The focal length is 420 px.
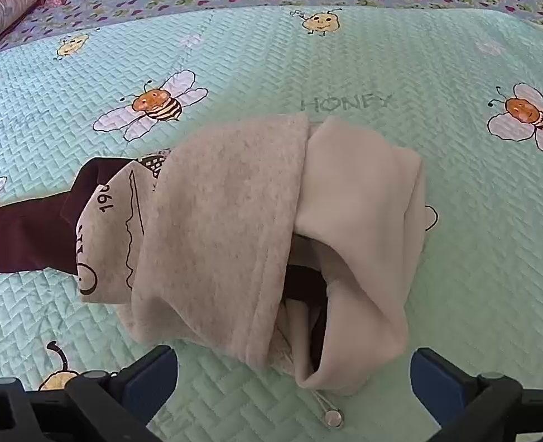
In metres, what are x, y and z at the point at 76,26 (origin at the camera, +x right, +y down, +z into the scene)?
(-0.519, -0.519, 0.931)

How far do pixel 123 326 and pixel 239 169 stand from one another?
0.594ft

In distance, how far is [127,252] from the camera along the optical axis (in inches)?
11.33

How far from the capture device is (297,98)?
1.842ft

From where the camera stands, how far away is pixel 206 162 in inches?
11.32

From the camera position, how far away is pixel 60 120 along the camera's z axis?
1.969 ft

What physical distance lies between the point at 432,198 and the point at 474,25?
535 mm

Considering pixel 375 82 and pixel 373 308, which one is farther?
pixel 375 82

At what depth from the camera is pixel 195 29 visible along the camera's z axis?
0.770m

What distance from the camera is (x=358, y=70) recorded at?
60.6 cm

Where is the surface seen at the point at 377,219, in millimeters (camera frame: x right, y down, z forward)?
(68, -1, 262)

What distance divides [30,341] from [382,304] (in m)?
0.324

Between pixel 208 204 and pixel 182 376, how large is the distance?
144 millimetres

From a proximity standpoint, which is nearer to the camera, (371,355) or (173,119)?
(371,355)

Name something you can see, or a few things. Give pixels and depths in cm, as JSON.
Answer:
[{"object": "mint quilted bedspread", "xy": [491, 202], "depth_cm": 40.9}]

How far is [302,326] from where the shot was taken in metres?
0.274

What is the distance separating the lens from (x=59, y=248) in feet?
1.326

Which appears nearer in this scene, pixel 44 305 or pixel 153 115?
pixel 44 305
